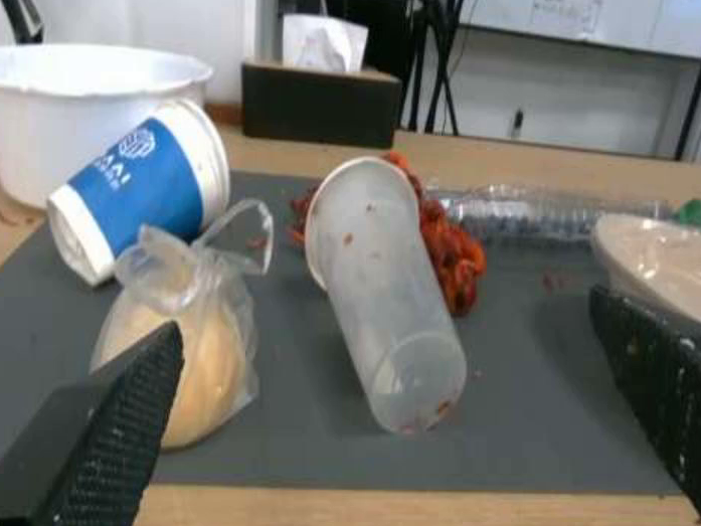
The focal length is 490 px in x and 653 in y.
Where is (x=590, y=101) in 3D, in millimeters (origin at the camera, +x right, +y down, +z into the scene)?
(1420, -718, 2939)

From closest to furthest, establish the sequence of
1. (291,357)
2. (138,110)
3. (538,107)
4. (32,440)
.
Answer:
(32,440)
(291,357)
(138,110)
(538,107)

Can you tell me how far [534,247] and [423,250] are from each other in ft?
0.818

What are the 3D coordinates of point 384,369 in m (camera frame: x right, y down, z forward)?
(0.018, 0.042, 0.260)

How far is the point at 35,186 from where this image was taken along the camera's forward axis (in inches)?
16.64

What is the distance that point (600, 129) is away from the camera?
3.010 meters

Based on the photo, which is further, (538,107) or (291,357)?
(538,107)

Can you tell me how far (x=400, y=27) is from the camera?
240.5cm

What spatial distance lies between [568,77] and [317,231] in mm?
2932

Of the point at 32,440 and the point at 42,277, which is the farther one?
the point at 42,277

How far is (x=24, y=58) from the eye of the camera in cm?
51.5

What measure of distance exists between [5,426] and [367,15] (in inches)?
100.37

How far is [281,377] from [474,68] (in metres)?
2.710

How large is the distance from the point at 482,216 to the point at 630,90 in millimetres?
2976

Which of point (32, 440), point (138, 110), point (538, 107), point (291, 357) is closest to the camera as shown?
point (32, 440)

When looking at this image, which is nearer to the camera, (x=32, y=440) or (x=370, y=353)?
(x=32, y=440)

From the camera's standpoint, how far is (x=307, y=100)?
2.290ft

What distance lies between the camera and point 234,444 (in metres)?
0.261

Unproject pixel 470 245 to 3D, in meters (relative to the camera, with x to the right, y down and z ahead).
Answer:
(0.104, -0.011, 0.433)

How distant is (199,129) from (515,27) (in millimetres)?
2425

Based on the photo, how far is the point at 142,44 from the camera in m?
0.745

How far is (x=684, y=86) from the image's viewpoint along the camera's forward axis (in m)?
2.951

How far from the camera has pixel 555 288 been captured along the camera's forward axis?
1.480ft
